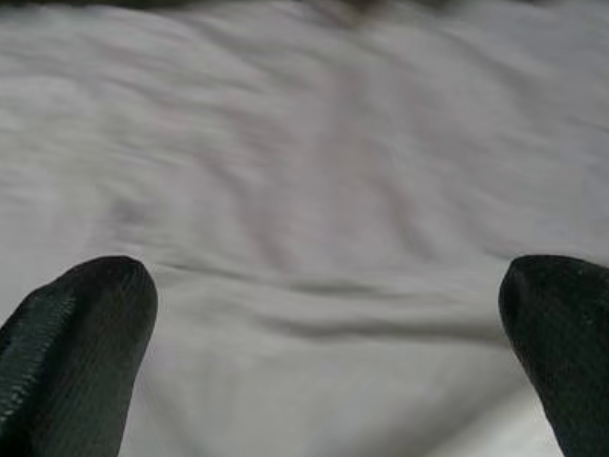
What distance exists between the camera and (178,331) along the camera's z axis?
40.8cm

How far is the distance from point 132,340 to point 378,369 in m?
0.315

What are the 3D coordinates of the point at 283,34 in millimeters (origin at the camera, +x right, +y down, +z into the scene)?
(-36, -321, 1025)

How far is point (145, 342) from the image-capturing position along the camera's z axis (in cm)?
10.2

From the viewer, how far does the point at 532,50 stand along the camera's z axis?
2.872ft

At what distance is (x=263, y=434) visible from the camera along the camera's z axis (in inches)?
13.94

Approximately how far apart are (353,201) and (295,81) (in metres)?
0.335

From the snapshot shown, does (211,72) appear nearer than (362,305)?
No

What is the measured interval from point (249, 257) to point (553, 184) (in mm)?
294

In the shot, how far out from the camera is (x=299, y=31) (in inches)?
40.56

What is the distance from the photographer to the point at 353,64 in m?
0.910

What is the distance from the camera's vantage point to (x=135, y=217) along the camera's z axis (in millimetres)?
638

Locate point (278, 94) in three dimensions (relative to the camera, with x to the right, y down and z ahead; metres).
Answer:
(-0.036, -0.185, 0.862)

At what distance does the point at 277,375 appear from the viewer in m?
0.388

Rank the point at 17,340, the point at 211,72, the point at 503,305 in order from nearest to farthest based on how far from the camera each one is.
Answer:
the point at 17,340 → the point at 503,305 → the point at 211,72

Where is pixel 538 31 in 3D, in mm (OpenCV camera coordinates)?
(344, -290, 917)

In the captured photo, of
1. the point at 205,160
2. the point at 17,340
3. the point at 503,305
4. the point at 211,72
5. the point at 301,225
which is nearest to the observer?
the point at 17,340

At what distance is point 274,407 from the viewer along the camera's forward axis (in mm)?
369

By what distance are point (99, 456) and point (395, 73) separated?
2.787 ft

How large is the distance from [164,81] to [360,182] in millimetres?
427

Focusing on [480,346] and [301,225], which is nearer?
[480,346]

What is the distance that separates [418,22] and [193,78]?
376 mm

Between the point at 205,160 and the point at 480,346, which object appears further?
the point at 205,160
